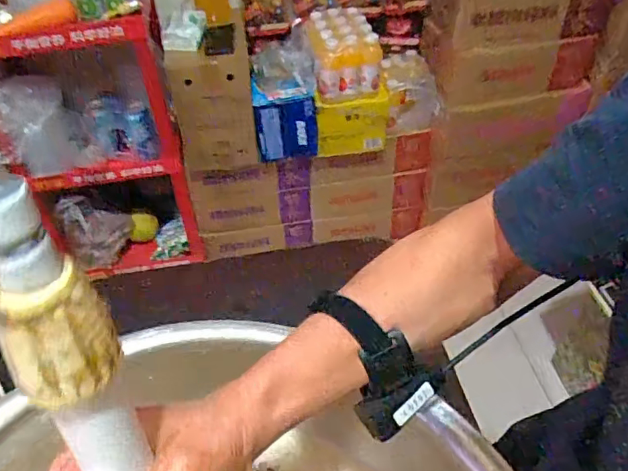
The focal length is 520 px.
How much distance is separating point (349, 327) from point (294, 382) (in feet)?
0.19

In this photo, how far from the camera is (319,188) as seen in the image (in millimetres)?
1601

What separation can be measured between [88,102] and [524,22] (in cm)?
111.0

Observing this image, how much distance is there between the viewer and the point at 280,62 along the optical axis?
1.34 meters

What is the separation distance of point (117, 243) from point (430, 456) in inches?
48.24

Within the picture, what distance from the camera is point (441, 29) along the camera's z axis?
1.49 metres

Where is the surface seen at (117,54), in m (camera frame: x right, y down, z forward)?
(-0.459, -0.423, 1.185)

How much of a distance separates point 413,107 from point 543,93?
1.227 feet

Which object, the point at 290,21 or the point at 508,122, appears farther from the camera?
the point at 508,122

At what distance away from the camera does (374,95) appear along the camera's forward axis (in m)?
1.41

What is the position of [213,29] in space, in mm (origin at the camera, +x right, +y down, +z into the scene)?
(-258, -524, 1324)

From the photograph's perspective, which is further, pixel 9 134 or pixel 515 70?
pixel 515 70

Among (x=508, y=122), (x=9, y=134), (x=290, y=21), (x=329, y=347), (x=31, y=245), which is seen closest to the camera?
(x=31, y=245)

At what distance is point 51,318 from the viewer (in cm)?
20.1

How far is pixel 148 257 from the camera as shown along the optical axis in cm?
161.9

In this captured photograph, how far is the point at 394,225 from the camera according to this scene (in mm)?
1764

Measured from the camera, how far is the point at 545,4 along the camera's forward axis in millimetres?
1367

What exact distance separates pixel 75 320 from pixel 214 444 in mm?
143

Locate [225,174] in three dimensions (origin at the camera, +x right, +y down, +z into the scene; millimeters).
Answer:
(-259, -177, 1509)

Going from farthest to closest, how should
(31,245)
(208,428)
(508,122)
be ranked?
(508,122) > (208,428) > (31,245)

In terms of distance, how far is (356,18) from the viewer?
4.548 feet

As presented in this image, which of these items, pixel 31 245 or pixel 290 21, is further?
pixel 290 21

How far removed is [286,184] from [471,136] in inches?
22.21
